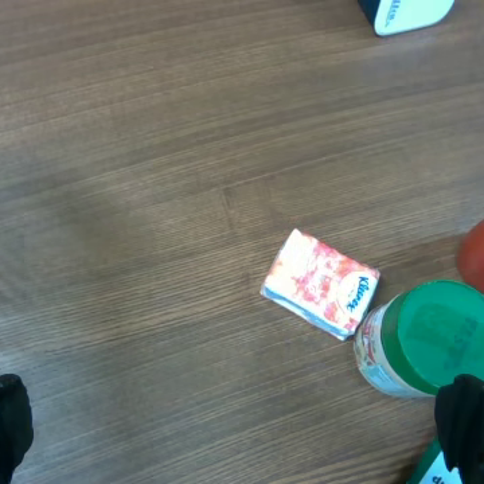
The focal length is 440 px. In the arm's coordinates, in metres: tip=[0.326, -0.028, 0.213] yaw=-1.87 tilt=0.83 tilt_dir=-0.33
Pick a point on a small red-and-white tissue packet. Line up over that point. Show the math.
Small red-and-white tissue packet: at (317, 283)
Going straight down, the gripper lands at: (223, 409)
Error right in the picture ≈ 0.066 m
Error up in the picture ≈ 0.086 m
Picture right, in the arm's axes = (cos(yaw), sin(yaw)) = (cos(-1.87), sin(-1.87)) = (-0.295, -0.956)
Picture up, in the arm's axes = (-sin(yaw), cos(yaw)) = (0.956, -0.295)
Move = error right × picture right + error up × picture up = 0.066 × (-0.295, -0.956) + 0.086 × (0.956, -0.295) = (0.063, -0.088) m
Goal = tip + move = (0.326, -0.028) + (0.063, -0.088) = (0.389, -0.116) m
Length of the move = √(0.063² + (-0.088)²) = 0.108 m
Lined up before the move (within 0.02 m)? 0.108 ≥ 0.02, so no
